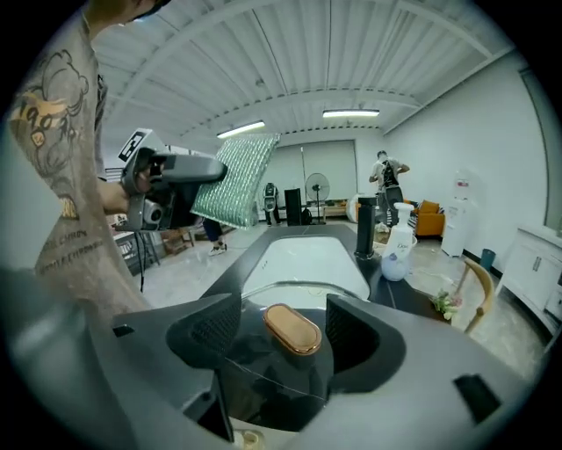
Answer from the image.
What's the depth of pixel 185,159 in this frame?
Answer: 12.7 cm.
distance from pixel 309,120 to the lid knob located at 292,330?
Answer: 413.5 cm.
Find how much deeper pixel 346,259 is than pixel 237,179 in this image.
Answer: 23.5 cm.
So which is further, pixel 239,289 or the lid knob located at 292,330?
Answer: Pixel 239,289.
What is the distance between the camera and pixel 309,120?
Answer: 287.5 cm.
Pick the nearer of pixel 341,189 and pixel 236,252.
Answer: Pixel 236,252.
